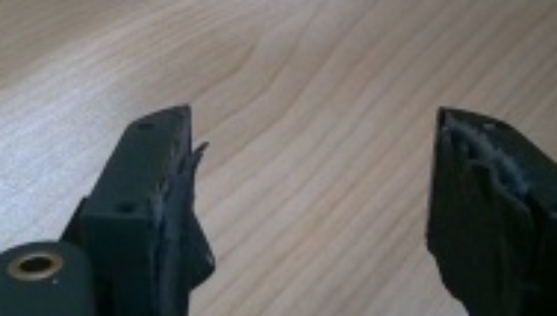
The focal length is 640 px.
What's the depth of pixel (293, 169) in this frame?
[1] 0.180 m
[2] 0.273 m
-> 1
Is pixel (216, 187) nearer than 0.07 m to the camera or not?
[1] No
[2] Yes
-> 1
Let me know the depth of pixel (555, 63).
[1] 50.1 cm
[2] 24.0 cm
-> 2
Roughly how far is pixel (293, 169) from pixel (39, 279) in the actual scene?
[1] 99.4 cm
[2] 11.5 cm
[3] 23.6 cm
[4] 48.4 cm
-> 2
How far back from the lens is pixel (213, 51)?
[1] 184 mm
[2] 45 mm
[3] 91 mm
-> 1
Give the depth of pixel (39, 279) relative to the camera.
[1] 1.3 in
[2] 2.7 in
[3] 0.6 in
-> 2
